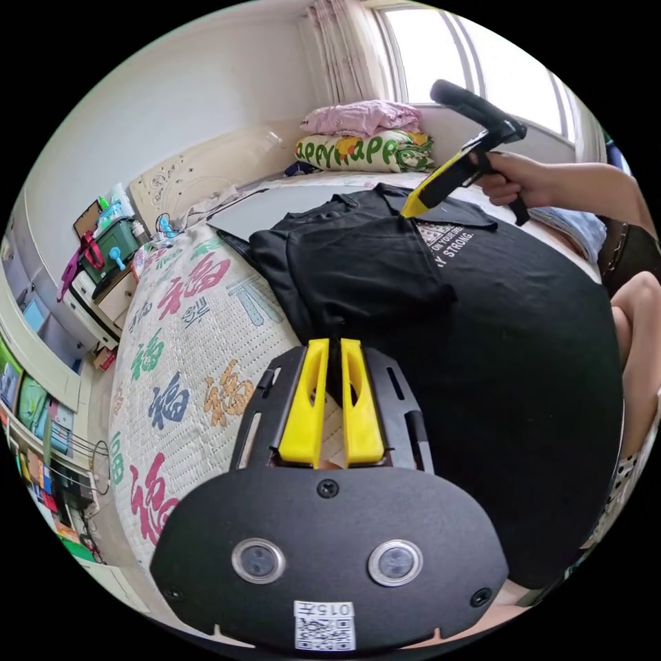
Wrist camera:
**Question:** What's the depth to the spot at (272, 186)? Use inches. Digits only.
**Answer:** 46.1

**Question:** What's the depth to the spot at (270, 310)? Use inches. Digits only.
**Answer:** 11.5

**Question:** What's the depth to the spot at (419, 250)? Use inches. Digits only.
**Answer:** 11.3

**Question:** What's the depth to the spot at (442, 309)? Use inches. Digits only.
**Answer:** 8.2

